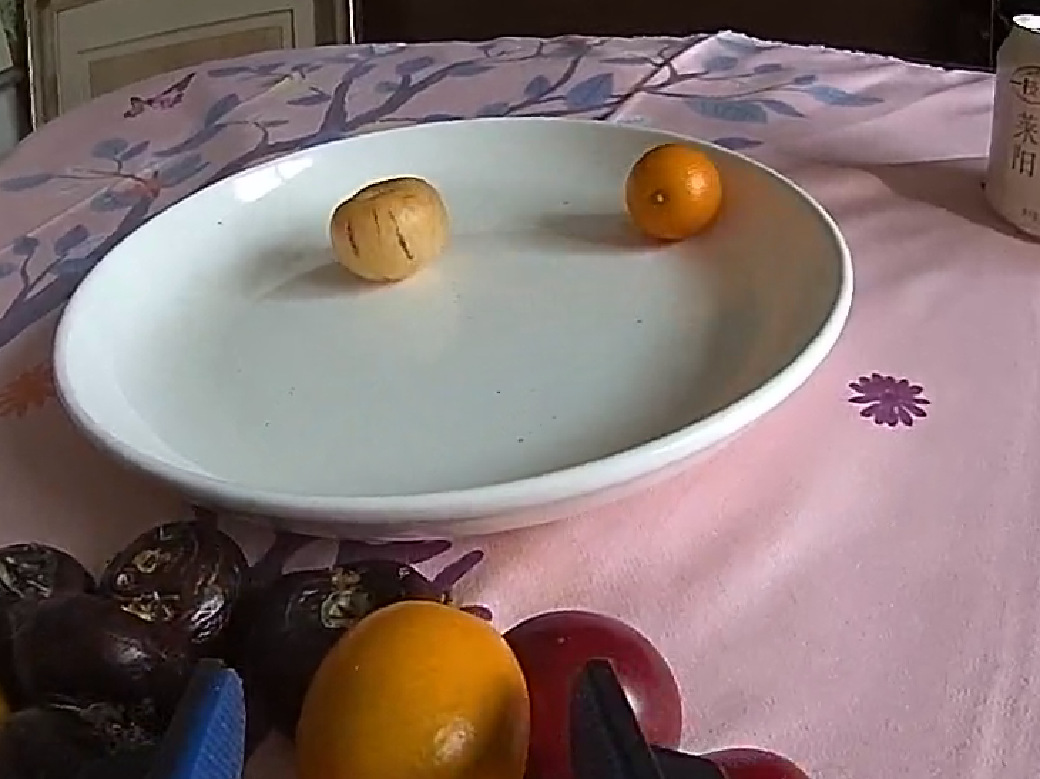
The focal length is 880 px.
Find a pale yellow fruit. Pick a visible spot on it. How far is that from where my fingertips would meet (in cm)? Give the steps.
Where the fingertips would meet: pixel (416, 703), depth ~ 12.9 cm
Pale yellow fruit: pixel (391, 228), depth ~ 29.7 cm
Ahead = object depth - fingertip depth = 29.7 - 12.9 = 16.8 cm
Right of the fingertips ~ -0.7 cm
Down from the fingertips ~ -11.7 cm
Total distance = sqrt(ahead**2 + right**2 + down**2) = sqrt(16.8**2 + (-0.7)**2 + (-11.7)**2) = 20.5 cm
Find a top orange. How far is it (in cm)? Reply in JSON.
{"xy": [415, 731], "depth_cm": 12.0}
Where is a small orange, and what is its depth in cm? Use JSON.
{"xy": [676, 192], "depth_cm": 29.6}
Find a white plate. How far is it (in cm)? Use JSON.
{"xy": [405, 510], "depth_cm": 17.9}
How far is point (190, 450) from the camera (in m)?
0.247
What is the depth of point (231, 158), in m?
0.476
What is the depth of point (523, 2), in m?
1.078
